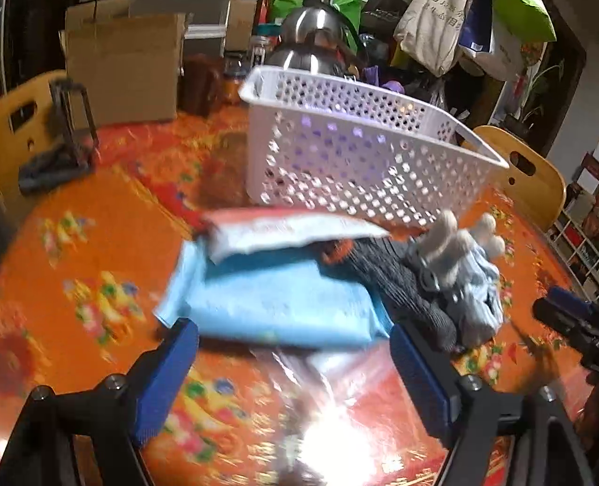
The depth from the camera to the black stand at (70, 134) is 25.4cm.
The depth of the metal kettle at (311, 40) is 43.2cm.
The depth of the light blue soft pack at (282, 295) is 18.7cm.
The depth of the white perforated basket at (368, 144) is 24.8cm.
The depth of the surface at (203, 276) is 18.7cm.
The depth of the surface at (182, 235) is 26.6cm.
